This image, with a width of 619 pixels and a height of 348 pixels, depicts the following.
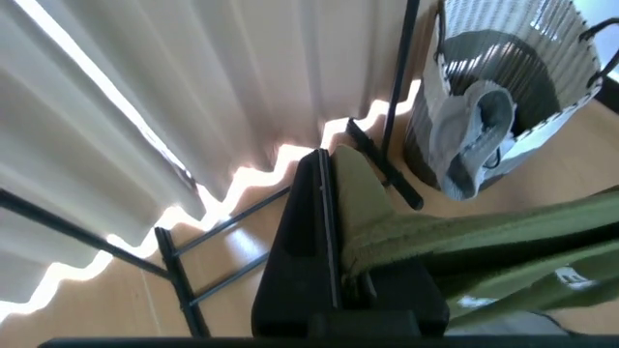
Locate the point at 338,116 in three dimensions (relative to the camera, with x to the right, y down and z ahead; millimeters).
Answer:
(104, -199, 1123)

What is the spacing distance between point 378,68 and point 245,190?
593 millimetres

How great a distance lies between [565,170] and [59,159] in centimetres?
140.9

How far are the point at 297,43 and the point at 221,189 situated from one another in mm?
539

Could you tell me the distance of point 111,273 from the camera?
39.43 inches

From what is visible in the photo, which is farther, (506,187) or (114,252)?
(506,187)

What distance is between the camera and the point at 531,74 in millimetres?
908

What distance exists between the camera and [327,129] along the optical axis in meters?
1.137

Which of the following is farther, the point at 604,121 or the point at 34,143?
the point at 604,121

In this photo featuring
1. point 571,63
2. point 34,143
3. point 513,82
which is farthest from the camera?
point 513,82

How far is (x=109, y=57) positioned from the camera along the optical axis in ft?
1.860

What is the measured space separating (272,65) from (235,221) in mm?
516

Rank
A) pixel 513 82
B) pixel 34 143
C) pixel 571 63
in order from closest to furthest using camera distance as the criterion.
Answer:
pixel 34 143 → pixel 571 63 → pixel 513 82

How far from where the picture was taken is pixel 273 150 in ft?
3.508

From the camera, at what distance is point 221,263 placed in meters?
0.984

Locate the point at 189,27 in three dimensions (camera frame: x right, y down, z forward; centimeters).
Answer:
(-23.2, -28.1, 61.0)

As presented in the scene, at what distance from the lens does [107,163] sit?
2.579 ft

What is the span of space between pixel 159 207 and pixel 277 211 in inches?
14.83

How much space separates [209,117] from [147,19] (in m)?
0.288

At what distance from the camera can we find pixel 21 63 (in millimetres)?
519

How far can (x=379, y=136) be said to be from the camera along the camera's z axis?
1139 millimetres

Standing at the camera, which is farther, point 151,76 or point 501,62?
point 501,62

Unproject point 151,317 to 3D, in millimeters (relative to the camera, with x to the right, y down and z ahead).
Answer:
(-466, 427, 928)
